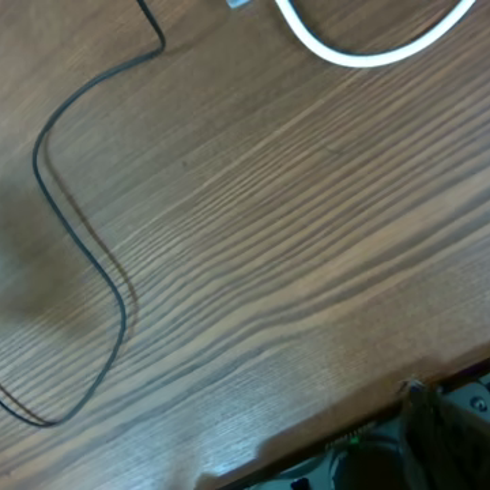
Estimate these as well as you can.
> The gripper needs to line up with the white strip; what side-to-side move does that take?
A: left by 114 mm
B: right by 114 mm
B: right by 114 mm
> how far do the fingers have to go forward to get to the white strip
A: 499 mm
B: 272 mm
B: 272 mm
> vertical distance from gripper axis to the white strip (tool frame)?
A: up by 60 mm
B: down by 60 mm
A: up by 60 mm
